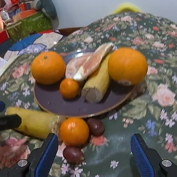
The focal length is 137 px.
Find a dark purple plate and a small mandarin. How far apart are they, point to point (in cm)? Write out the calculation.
Dark purple plate: at (58, 102), depth ≈ 22.5 cm
Small mandarin: at (69, 88), depth ≈ 21.3 cm
Difference in the image plane ≈ 3.1 cm
Depth difference = 22.5 - 21.3 = 1.2 cm
Total distance = √(difference in the image plane² + depth difference²) = √(3.1² + 1.2²) = 3.3 cm
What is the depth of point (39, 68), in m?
0.22
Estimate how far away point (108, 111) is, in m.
0.20
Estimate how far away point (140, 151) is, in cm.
9.0
